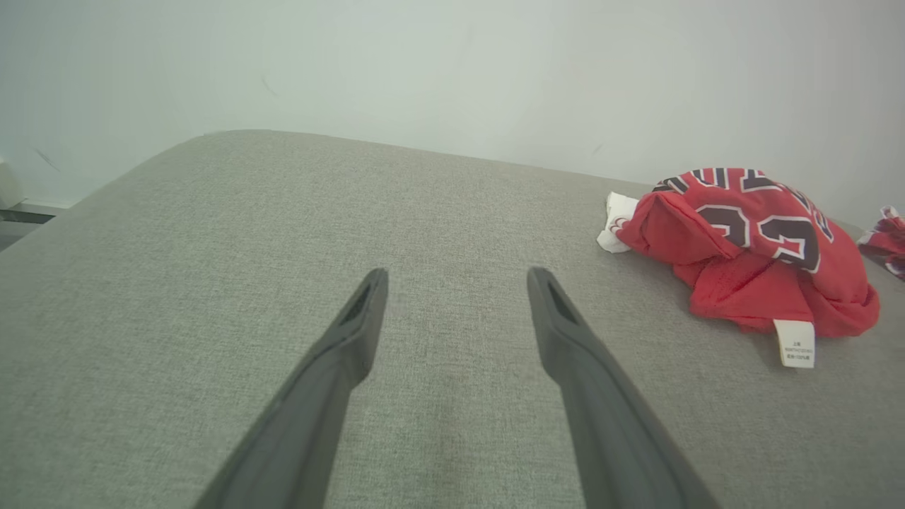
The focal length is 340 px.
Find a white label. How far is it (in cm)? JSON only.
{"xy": [793, 331], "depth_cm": 22.2}
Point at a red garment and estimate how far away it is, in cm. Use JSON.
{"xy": [768, 262], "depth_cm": 23.0}
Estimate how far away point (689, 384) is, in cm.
20.8
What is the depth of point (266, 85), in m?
0.55
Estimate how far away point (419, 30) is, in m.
0.51
